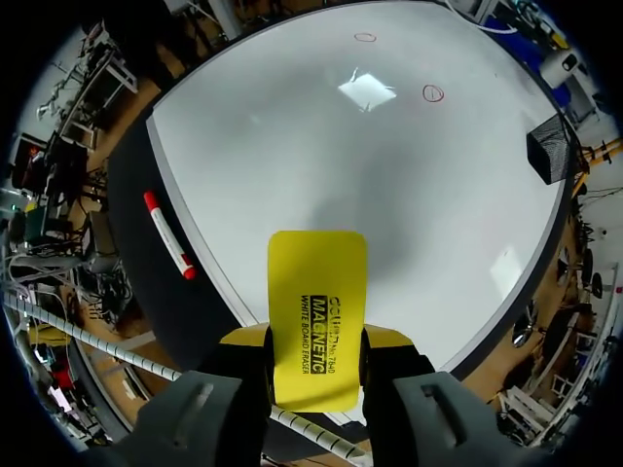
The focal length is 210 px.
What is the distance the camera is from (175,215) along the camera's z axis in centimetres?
20.4

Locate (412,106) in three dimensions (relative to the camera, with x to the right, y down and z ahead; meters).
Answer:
(0.114, -0.157, 0.188)

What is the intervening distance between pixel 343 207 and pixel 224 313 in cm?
16.2

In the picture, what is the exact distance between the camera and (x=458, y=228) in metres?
0.175

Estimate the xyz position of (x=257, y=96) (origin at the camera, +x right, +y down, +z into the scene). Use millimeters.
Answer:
(-74, -177, 205)

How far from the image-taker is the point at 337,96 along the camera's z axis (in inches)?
7.73

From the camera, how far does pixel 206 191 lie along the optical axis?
200 millimetres

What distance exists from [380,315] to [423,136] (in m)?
0.195

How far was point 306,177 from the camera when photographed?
0.628ft

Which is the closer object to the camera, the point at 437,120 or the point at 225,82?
the point at 437,120

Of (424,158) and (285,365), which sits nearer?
(285,365)

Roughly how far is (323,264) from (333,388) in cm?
6.5

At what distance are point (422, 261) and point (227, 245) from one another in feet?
0.631

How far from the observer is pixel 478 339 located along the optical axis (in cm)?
16.4

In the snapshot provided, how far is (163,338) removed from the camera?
0.199m

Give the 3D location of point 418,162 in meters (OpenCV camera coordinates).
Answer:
(0.105, -0.078, 0.183)

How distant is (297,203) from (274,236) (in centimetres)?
10.2

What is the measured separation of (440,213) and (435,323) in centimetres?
11.2

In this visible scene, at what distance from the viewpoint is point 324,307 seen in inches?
3.47

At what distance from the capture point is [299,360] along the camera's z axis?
0.279 ft

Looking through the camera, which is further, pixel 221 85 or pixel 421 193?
pixel 221 85

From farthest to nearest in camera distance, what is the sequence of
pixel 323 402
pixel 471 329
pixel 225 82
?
1. pixel 225 82
2. pixel 471 329
3. pixel 323 402

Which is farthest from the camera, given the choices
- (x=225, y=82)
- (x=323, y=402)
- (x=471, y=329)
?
(x=225, y=82)
